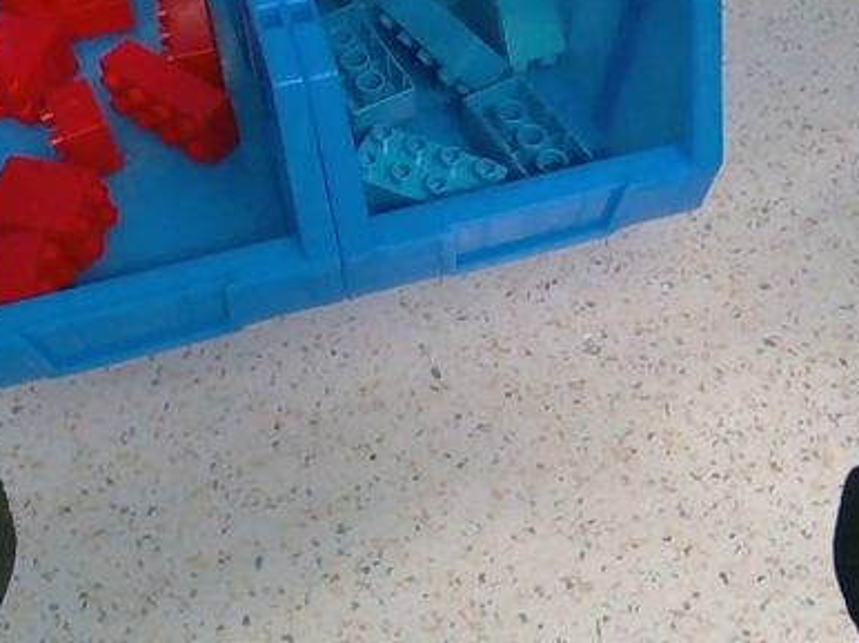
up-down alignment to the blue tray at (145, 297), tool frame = down: 3.7 in
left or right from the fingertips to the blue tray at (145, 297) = left
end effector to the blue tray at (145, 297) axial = 7.2 in
